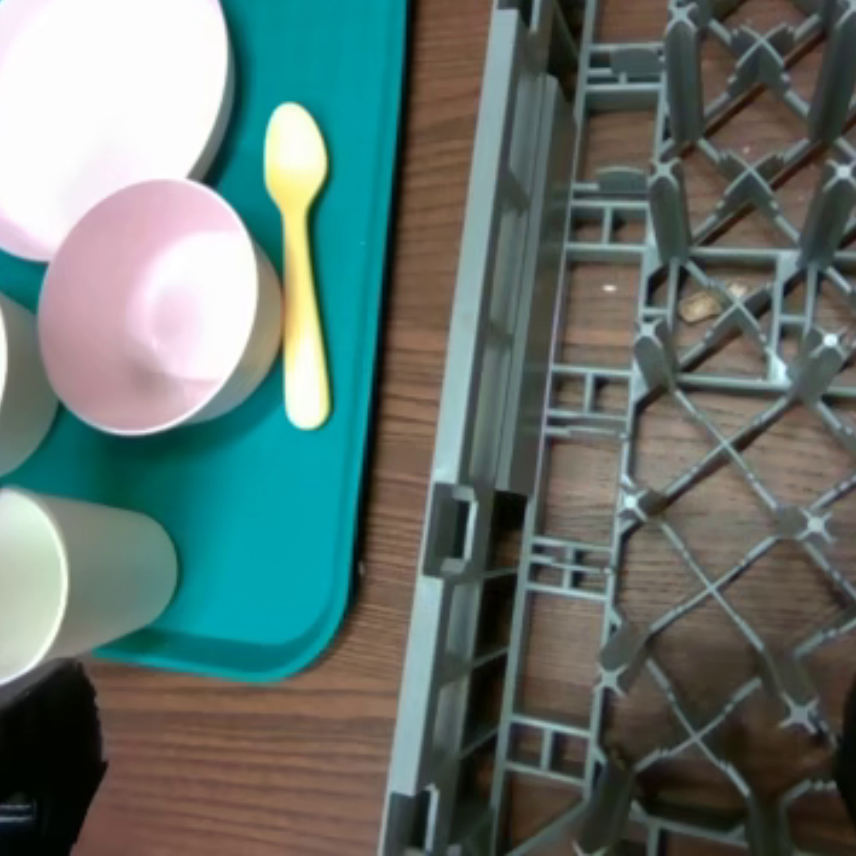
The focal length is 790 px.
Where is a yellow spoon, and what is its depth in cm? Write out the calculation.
Location: (296, 252)
Edges: (295, 102), (298, 429)
Size in the image = sqrt((298 - 295)**2 + (429 - 102)**2) = 327 px
Physical size ~ 15.8 cm
Depth = focal length * physical size / size in the image = 790 * 15.8 / 327 = 38.2 cm
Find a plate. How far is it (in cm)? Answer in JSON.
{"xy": [88, 107], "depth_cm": 43.5}
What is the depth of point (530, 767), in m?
0.311
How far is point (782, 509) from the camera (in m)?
0.295
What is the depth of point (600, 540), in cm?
32.3
